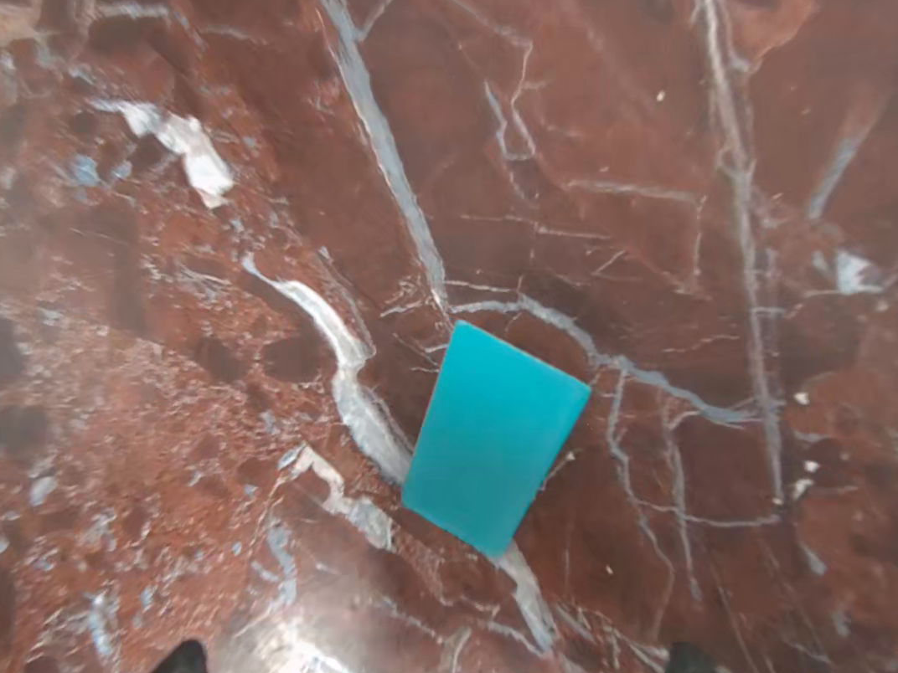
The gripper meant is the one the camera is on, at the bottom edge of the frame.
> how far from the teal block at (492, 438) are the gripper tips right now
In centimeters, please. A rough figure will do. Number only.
5
